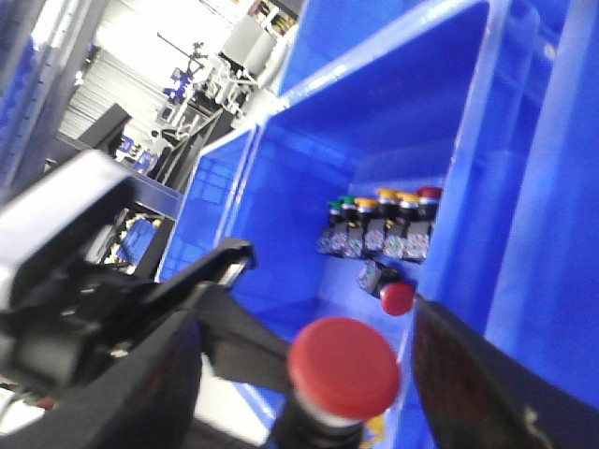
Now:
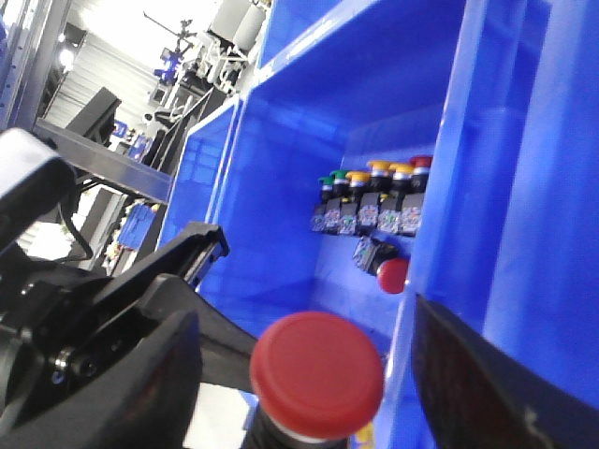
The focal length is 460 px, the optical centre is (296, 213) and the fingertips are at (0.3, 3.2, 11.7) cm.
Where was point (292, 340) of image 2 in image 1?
[326, 338]
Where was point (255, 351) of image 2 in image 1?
[296, 346]
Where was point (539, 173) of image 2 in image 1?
[537, 208]
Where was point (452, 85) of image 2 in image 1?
[463, 129]
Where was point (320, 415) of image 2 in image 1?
[349, 400]
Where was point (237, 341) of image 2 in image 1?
[269, 342]
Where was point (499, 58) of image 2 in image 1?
[505, 106]
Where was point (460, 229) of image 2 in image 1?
[465, 257]
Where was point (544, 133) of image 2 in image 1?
[542, 175]
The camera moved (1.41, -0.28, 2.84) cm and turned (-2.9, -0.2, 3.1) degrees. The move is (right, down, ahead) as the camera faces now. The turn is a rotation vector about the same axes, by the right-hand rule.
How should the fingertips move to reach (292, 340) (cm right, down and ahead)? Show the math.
Match in image 1: (326, 338)
Lens distortion: small
With the camera's turn undone = (326, 338) rotated by (2.9, 0.2, -3.1) degrees = (333, 312)
Disparity in x = 333 - 292 = 41 px
Pixels from centre = 333 - 296 = 37 px
Depth = (focal length · move right - pixels from centre · move ahead) / disparity = (460 · 1.41 - 37 · 2.84) / 41 = (648.6 - 105.08) / 41 = 543.52 / 41 = 13.3 cm
Right of the camera = (x - centre x) · depth / focal length = (292 - 296) · 13.3 / 460 = -0.1 cm
Down from the camera = (y - centre y) · depth / focal length = (340 - 213) · 13.3 / 460 = 3.7 cm
Offset = (right, down, depth) - fingertips = (-0.1, 3.7, 13.3) - (0.3, 3.2, 11.7) = (-0.4, 0.5, 1.6) cm
Is that point where the fingertips would close? maybe
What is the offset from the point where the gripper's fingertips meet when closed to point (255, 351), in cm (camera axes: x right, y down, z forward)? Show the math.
Match in image 1: (296, 346)
Lens distortion: small
With the camera's turn undone = (296, 346) rotated by (2.9, 0.2, -3.1) degrees = (304, 321)
Disparity in x = 304 - 255 = 49 px
Pixels from centre = 304 - 296 = 8 px
Depth = (focal length · move right - pixels from centre · move ahead) / disparity = (460 · 1.41 - 8 · 2.84) / 49 = (648.6 - 22.72) / 49 = 625.88 / 49 = 12.8 cm
Right of the camera = (x - centre x) · depth / focal length = (255 - 296) · 12.8 / 460 = -1.1 cm
Down from the camera = (y - centre y) · depth / focal length = (351 - 213) · 12.8 / 460 = 3.8 cm
Offset = (right, down, depth) - fingertips = (-1.1, 3.8, 12.8) - (0.3, 3.2, 11.7) = (-1.4, 0.6, 1.1) cm
Is that point where the fingertips would close? maybe
